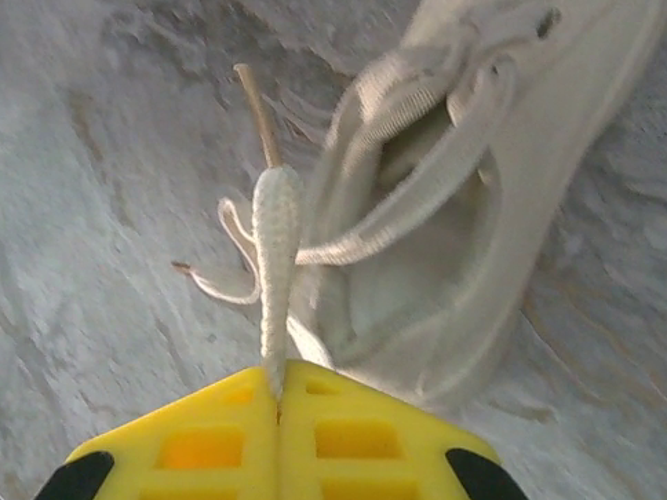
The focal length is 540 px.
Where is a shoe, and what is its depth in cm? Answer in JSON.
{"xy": [458, 139], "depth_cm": 16.6}
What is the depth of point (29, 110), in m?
0.39
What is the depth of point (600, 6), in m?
0.20
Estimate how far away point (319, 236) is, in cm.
19.6
